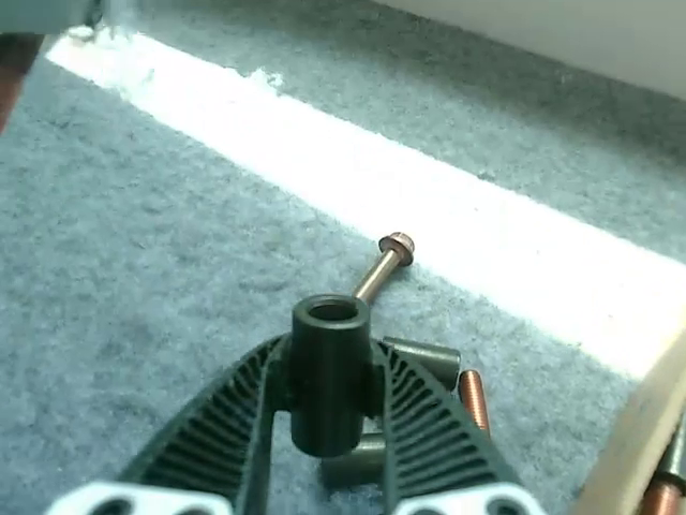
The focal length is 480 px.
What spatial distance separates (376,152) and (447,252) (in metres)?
0.092

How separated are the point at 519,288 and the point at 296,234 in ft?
0.405

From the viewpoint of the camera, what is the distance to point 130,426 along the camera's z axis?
199 mm

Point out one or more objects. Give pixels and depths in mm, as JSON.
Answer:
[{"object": "dark sleeve", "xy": [327, 377], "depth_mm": 112}]

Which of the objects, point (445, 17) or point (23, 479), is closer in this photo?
point (23, 479)

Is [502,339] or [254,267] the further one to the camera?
[254,267]

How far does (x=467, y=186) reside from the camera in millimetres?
303

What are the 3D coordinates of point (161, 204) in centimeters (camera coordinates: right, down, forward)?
(-11.2, -3.1, 28.0)

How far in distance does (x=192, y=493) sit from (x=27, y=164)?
296mm

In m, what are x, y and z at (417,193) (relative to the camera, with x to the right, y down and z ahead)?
(0.038, -0.040, 0.297)

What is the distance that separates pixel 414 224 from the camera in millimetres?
280

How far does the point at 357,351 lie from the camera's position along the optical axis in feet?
0.368

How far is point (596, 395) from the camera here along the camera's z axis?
0.219 m

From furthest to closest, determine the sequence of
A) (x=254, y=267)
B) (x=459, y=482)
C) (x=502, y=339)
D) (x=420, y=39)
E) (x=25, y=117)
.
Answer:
1. (x=420, y=39)
2. (x=25, y=117)
3. (x=254, y=267)
4. (x=502, y=339)
5. (x=459, y=482)

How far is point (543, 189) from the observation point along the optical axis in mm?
305

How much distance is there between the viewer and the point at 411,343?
0.706 ft

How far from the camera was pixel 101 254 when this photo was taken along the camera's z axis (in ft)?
0.834

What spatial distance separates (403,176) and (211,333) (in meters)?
0.153
